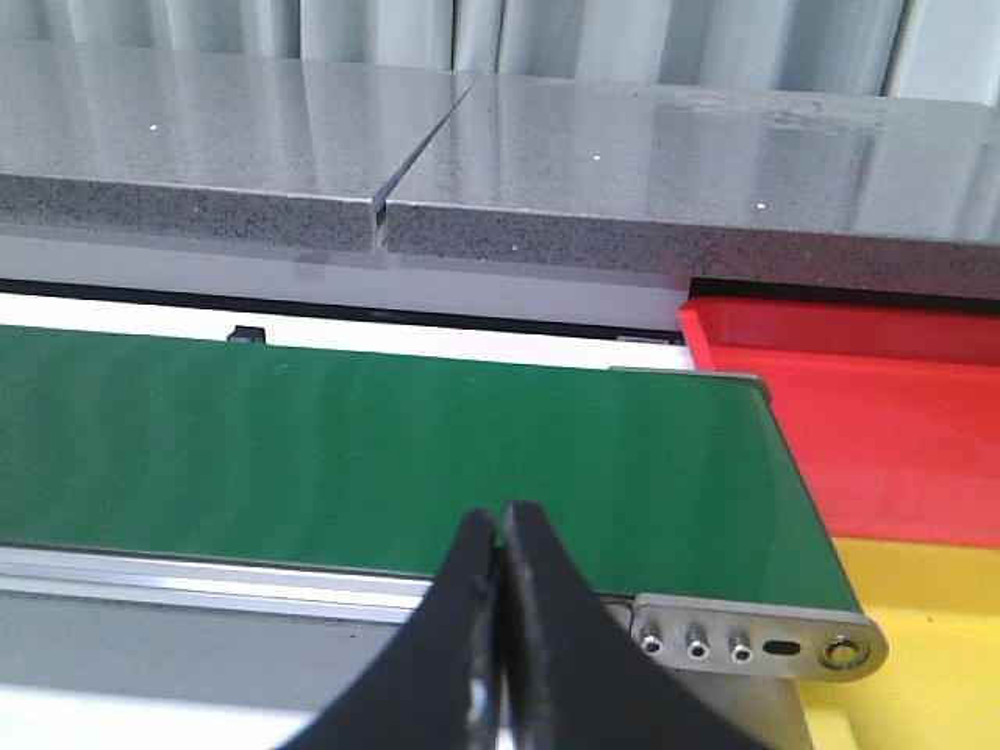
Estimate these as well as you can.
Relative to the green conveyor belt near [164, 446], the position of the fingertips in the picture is lower.
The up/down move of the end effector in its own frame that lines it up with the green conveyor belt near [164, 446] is 71 mm down.
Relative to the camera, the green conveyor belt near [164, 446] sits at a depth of 310 mm.
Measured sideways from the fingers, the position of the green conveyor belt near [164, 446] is 137 mm to the left.
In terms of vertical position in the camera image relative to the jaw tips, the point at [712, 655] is further down.
